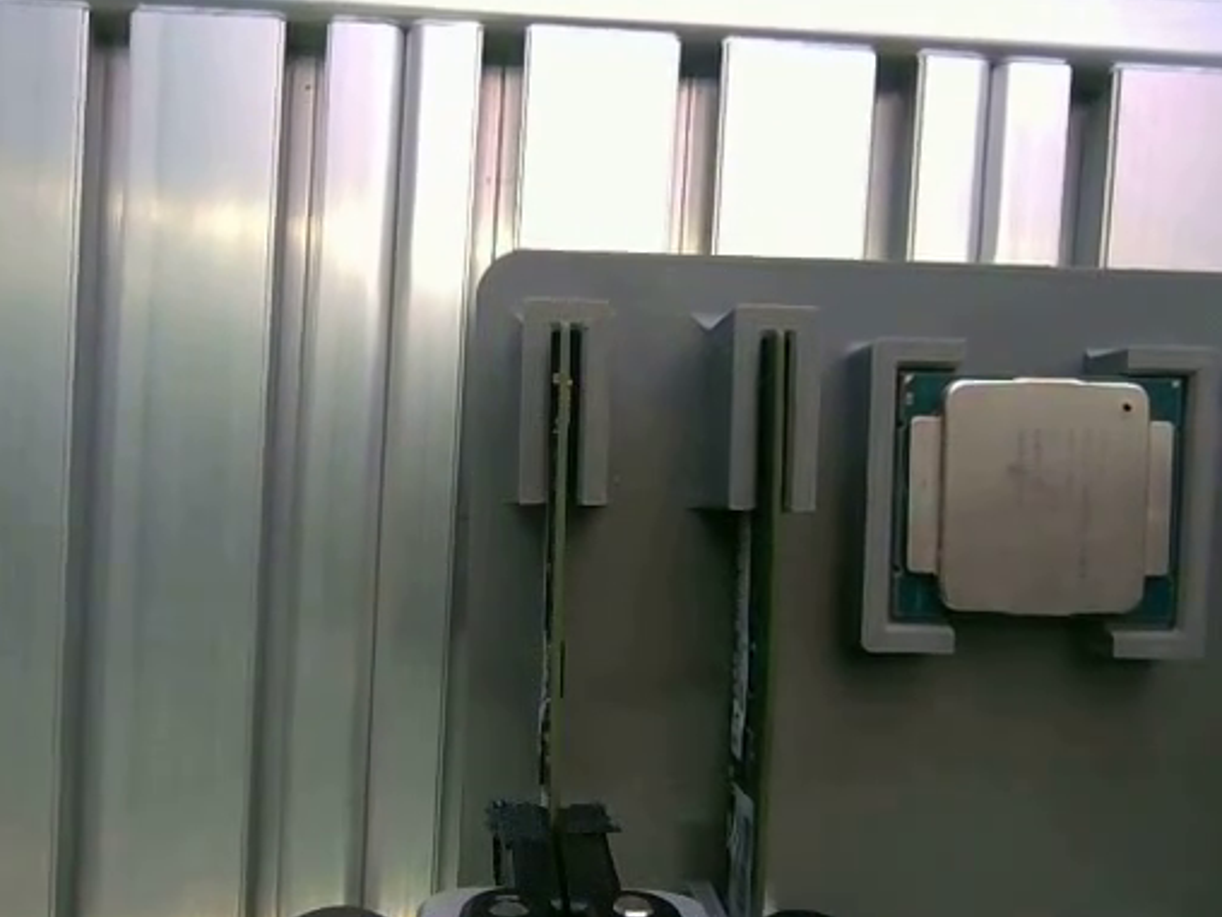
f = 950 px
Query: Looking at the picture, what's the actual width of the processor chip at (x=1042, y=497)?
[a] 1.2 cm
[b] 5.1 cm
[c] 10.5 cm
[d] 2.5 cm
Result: b
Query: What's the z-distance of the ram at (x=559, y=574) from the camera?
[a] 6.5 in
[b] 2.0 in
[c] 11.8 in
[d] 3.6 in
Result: a
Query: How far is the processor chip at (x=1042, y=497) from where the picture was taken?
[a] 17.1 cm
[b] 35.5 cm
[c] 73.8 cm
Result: a
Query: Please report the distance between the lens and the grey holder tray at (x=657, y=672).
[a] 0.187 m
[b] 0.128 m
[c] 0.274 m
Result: a
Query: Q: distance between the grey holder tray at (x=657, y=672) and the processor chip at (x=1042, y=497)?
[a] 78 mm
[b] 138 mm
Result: a
